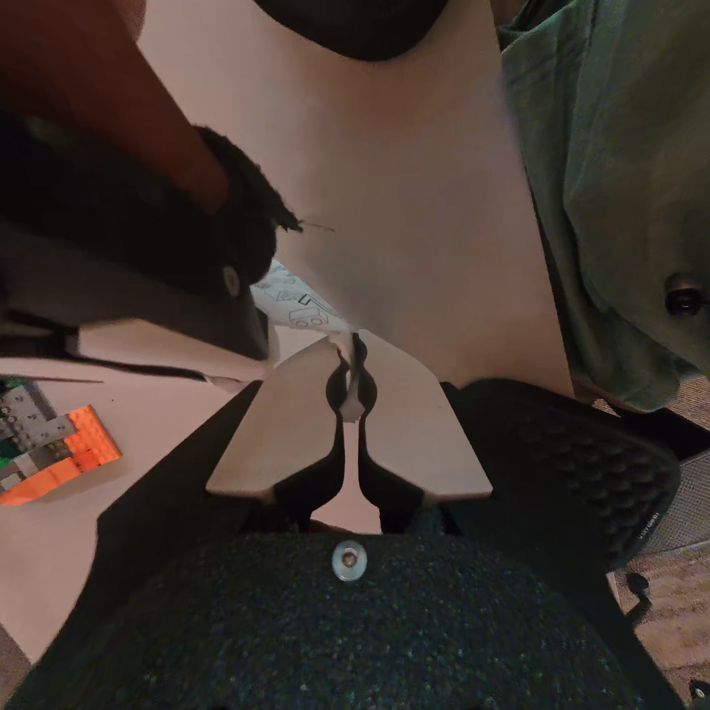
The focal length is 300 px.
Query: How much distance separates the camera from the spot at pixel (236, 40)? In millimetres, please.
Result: Approximately 175 mm
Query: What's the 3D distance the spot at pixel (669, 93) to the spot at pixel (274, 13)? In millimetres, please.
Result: Approximately 196 mm
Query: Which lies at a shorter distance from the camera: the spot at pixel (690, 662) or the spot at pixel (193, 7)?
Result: The spot at pixel (193, 7)
